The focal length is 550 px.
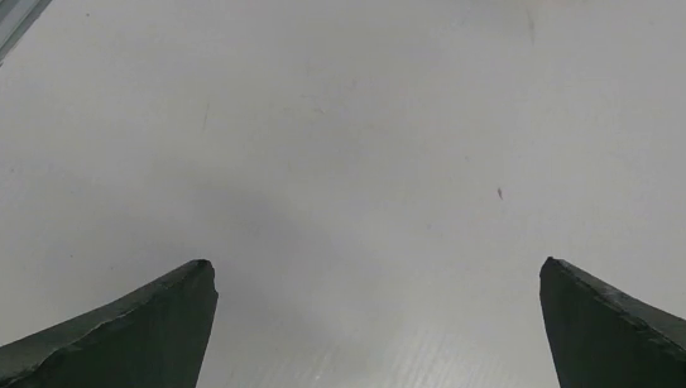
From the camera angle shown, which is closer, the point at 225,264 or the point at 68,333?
the point at 68,333

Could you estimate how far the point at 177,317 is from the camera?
123mm

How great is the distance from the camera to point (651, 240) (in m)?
0.33

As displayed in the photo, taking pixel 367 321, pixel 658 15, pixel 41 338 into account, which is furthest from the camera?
pixel 658 15

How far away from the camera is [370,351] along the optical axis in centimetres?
31.1

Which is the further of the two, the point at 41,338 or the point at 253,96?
the point at 253,96

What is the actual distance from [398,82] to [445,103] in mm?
33

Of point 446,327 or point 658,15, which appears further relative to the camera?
point 658,15

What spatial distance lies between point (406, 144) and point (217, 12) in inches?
5.74

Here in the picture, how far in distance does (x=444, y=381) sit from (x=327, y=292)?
84 millimetres

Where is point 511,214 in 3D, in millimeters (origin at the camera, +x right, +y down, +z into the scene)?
(104, 13, 334)

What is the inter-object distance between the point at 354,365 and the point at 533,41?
0.790 ft

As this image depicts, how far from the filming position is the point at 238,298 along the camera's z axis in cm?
31.5

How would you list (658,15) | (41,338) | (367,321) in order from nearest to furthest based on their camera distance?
(41,338), (367,321), (658,15)

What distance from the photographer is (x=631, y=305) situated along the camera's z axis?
0.10m

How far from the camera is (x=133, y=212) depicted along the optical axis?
0.32 meters

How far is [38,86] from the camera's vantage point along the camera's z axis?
0.34 meters

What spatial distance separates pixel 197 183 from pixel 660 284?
0.953 ft

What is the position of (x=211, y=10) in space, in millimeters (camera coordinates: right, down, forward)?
(-82, -115, 355)

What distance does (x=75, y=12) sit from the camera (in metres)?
0.35

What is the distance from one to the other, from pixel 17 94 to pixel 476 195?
0.918ft

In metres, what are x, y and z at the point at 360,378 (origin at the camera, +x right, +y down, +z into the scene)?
(0.010, 0.104, 0.307)

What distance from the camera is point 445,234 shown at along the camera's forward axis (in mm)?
328
